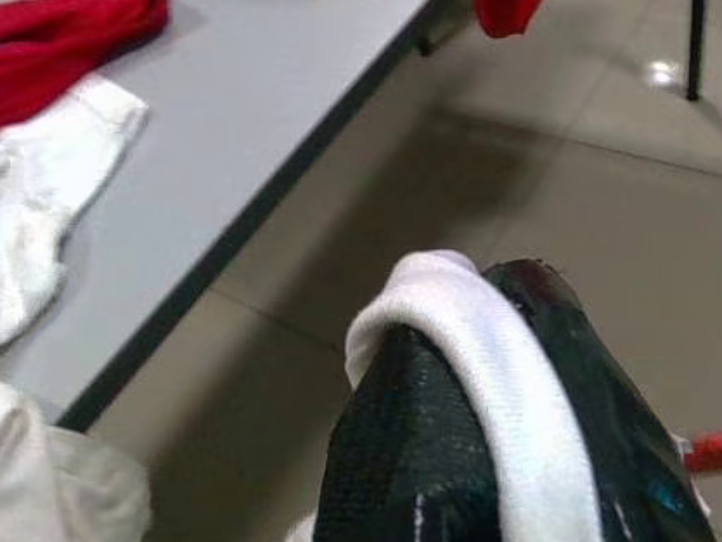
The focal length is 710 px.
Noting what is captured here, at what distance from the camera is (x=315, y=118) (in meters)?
0.358

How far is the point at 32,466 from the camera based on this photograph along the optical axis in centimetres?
26.4

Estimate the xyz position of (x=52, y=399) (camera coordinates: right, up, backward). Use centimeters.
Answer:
(-12.1, -5.0, -29.2)

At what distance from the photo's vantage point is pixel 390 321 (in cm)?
7.4

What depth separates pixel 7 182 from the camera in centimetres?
37.4

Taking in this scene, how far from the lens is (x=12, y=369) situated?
12.06 inches

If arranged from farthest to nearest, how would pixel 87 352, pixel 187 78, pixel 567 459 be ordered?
pixel 187 78 → pixel 87 352 → pixel 567 459

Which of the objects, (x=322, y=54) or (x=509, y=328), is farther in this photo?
(x=322, y=54)

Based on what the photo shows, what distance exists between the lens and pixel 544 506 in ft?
0.182

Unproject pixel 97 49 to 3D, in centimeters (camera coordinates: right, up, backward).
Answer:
(-16.3, 13.8, -44.3)

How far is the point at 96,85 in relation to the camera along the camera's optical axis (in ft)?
1.398

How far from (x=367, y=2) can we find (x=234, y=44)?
0.281 feet

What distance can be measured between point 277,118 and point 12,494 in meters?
0.207

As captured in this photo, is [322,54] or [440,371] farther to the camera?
[322,54]

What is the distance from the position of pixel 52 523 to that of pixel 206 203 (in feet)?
0.494

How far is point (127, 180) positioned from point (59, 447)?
5.82 inches

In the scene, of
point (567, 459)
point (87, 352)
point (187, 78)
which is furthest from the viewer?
point (187, 78)

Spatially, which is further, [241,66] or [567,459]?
[241,66]

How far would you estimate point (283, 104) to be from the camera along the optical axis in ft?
1.232

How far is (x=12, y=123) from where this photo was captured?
0.416m

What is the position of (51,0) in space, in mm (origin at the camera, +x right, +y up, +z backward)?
(-210, 184, -485)

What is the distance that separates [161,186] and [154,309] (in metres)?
0.079

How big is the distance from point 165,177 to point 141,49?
5.33 inches
